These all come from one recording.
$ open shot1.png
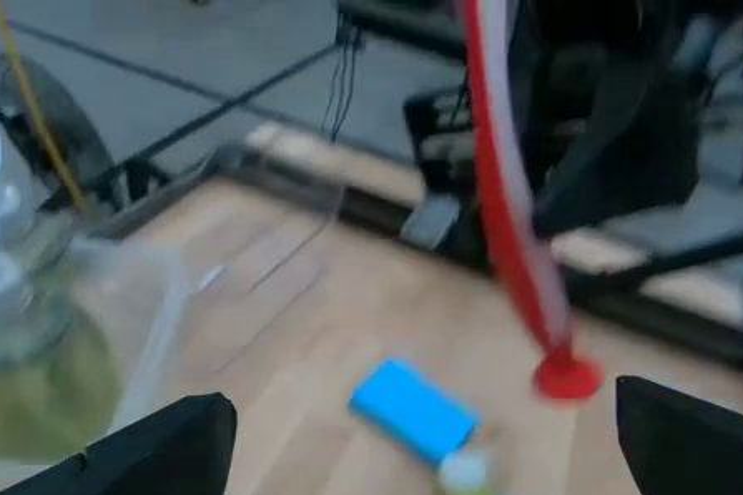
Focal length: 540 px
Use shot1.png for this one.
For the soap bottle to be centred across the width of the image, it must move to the right.
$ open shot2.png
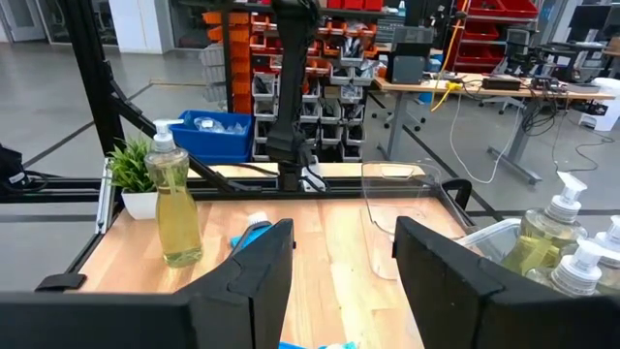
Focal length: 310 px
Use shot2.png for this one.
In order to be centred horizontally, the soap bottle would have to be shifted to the right.
